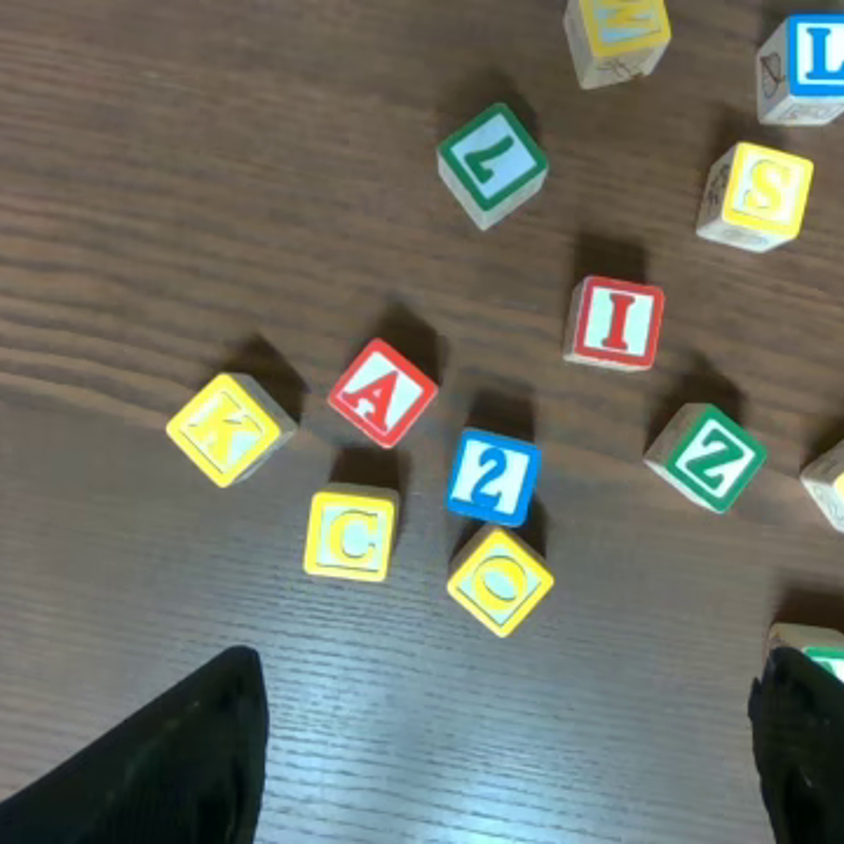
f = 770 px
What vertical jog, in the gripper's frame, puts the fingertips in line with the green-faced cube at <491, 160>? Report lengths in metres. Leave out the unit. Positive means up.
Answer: 0.037
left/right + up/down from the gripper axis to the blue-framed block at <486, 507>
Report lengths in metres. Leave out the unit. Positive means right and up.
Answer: -0.006, -0.077
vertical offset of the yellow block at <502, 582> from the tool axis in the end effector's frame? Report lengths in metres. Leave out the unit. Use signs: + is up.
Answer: -0.102
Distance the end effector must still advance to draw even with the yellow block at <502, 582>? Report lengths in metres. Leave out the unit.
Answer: 0.153
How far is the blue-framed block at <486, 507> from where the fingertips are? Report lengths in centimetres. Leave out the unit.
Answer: 18.1
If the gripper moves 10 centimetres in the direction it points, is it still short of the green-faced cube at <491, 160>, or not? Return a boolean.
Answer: True
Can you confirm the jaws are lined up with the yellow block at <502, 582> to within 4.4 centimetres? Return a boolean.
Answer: False
